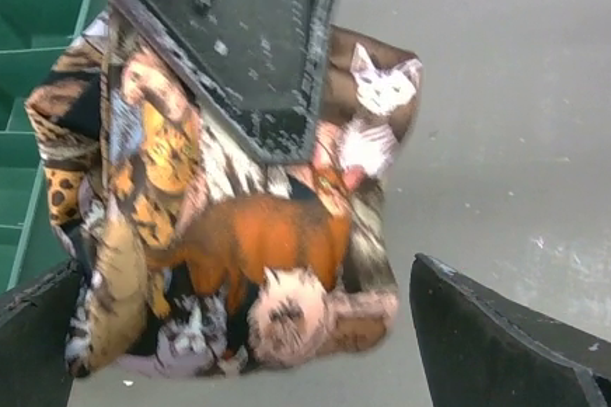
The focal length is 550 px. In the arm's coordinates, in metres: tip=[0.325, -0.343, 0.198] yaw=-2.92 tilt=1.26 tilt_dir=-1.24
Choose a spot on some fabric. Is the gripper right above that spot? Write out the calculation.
Fabric: pixel (229, 265)
Spot straight below the gripper: (247, 270)
Offset right in the image ≈ 0.014 m, after correcting for the viewing angle (in raw pixels, the point is left of the landing spot)
Offset up in the image ≈ -0.011 m
Image right, in the arm's axes = (cos(yaw), sin(yaw)) = (cos(-2.92), sin(-2.92)) = (-0.976, -0.220)
Image up, in the arm's axes = (-sin(yaw), cos(yaw)) = (0.220, -0.976)
Move = offset right × image right + offset up × image up = 0.014 × (-0.976, -0.220) + (-0.011) × (0.220, -0.976) = (-0.016, 0.008) m
Target = tip + move = (0.325, -0.343) + (-0.016, 0.008) = (0.309, -0.335) m
Length of the move = √((-0.016)² + 0.008²) = 0.018 m
Lined up (within 0.02 m)? 0.018 < 0.02, so yes
